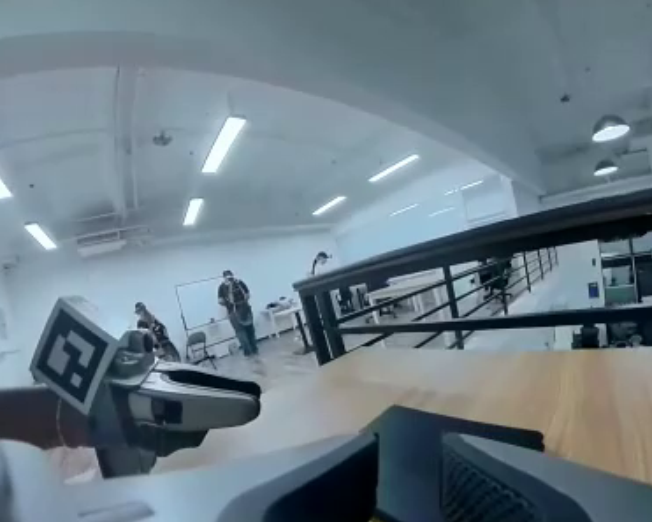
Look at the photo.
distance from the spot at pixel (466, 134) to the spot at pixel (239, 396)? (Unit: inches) 124.6
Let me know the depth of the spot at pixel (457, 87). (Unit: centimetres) 250.6
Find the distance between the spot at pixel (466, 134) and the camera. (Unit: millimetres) 2526
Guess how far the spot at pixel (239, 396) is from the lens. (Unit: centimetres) 20.6
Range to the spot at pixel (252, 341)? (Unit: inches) 212.3
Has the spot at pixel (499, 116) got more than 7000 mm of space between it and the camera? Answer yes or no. No
